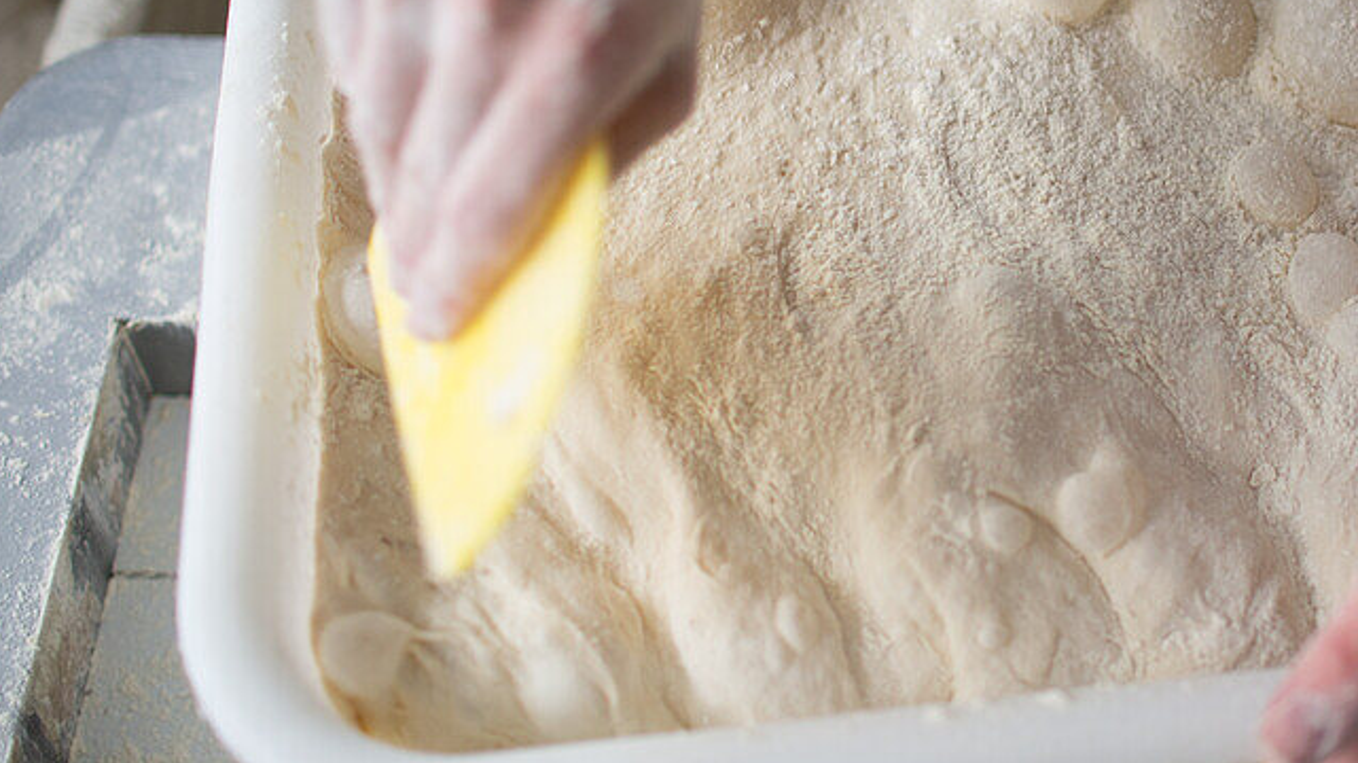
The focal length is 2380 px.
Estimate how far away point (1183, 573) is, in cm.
71.1
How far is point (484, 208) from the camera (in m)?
0.572
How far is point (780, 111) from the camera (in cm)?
77.5
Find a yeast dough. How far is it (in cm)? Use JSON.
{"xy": [1070, 280], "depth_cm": 75.2}
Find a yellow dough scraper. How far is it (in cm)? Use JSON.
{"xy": [488, 376], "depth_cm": 60.0}
